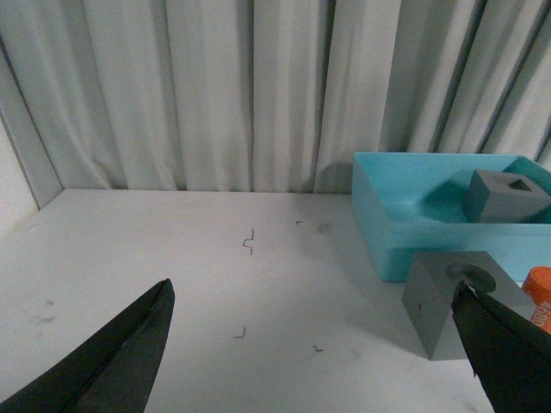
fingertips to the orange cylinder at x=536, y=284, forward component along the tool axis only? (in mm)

Roughly 200 mm ahead of the tips.

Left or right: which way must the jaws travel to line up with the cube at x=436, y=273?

Pretty sure it's right.

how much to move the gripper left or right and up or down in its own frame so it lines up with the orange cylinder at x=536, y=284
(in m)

Shift 0.272 m right and 0.181 m down.

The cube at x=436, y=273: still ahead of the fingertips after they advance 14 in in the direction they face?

no

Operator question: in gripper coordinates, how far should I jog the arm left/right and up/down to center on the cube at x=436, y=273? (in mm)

Go 169 mm right and 177 mm down.

